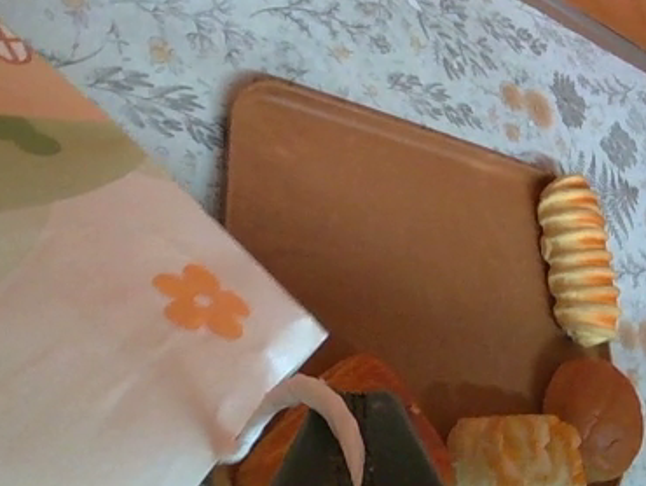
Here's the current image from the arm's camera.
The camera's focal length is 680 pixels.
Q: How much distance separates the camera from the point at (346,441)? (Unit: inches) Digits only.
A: 3.0
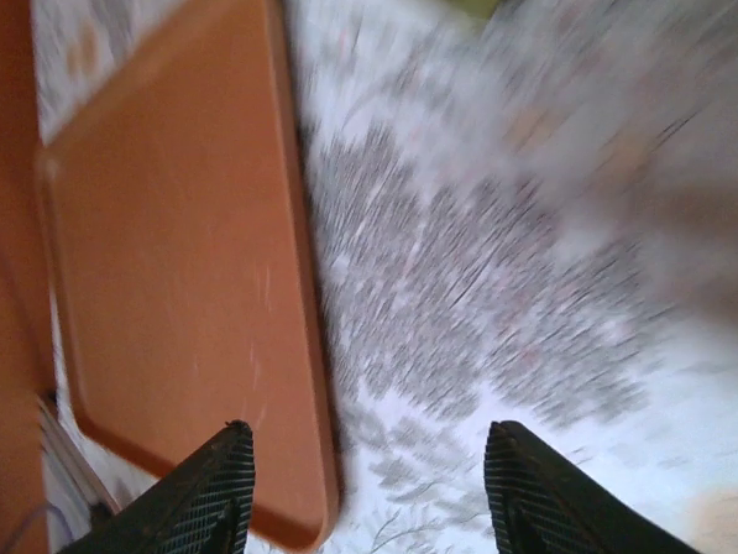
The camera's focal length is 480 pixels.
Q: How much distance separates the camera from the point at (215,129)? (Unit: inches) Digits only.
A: 9.7
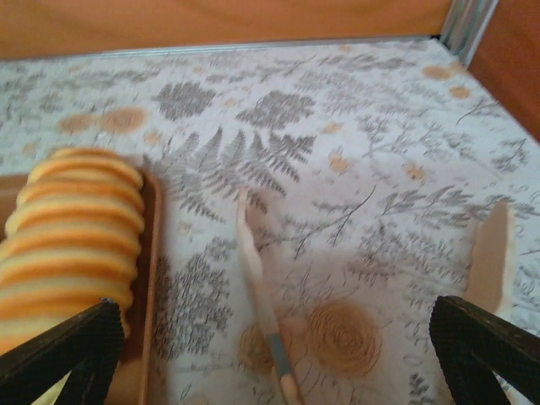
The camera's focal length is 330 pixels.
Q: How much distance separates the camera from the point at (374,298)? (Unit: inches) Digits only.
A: 7.3
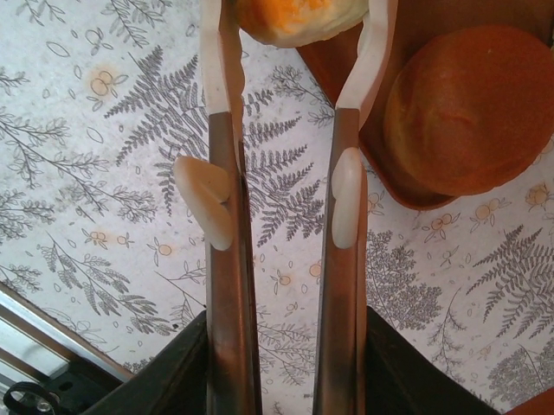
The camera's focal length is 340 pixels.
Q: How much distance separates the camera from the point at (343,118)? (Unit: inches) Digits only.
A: 3.4
